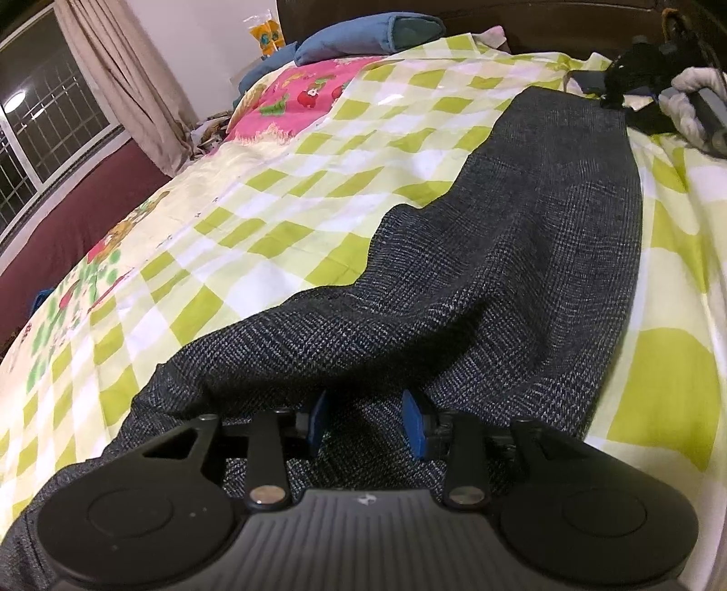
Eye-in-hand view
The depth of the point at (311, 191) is 396 mm.
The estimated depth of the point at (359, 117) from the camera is 527 mm.
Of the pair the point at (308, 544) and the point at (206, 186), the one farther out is the point at (206, 186).
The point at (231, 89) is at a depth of 1705 mm.
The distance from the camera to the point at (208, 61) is 1530 mm.
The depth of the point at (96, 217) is 1395 mm.
